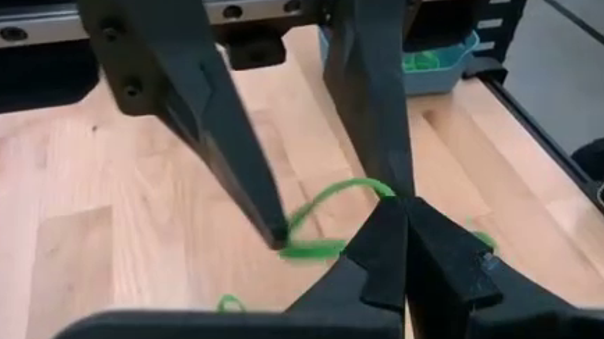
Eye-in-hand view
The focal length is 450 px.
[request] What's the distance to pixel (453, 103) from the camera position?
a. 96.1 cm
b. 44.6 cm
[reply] b
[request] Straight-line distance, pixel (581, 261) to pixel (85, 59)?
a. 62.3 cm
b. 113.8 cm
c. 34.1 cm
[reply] c
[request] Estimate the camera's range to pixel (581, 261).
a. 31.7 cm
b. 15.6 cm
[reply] a
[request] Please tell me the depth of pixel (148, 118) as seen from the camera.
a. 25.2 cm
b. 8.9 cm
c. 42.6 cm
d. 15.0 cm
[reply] c
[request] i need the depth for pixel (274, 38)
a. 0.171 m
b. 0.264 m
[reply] a
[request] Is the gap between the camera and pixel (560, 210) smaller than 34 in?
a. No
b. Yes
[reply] b
